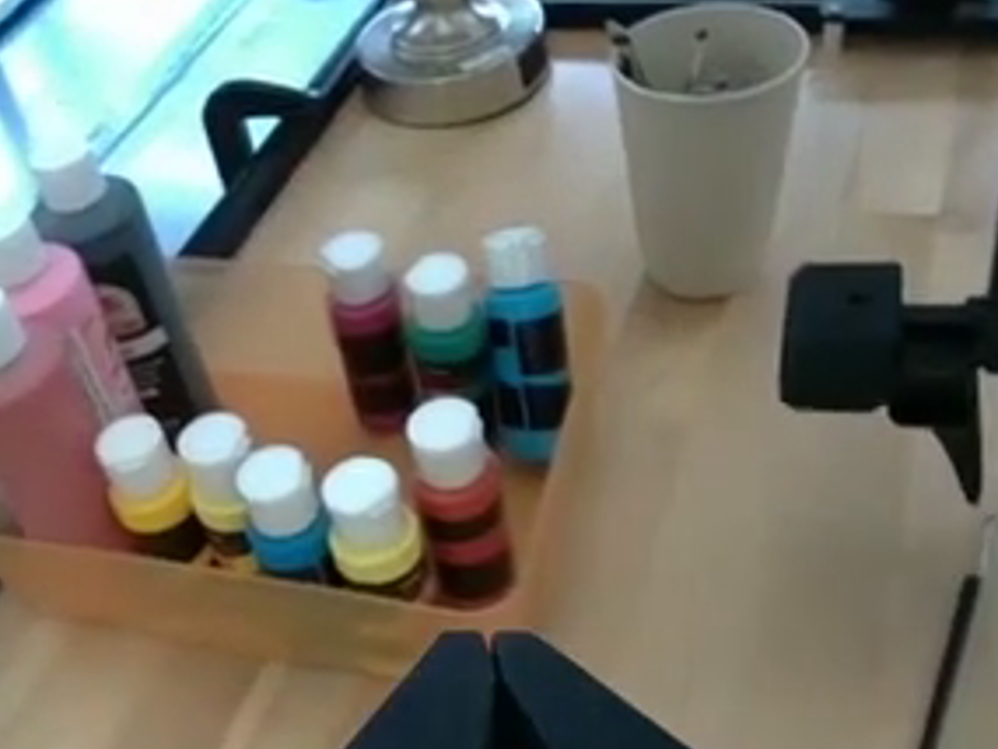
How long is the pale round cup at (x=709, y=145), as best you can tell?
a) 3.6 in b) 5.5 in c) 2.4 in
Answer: b) 5.5 in
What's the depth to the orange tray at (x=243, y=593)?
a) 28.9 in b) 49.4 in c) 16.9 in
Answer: c) 16.9 in
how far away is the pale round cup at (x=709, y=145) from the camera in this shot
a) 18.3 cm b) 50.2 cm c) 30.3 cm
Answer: b) 50.2 cm
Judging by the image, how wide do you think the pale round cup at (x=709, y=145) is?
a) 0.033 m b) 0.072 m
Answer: b) 0.072 m
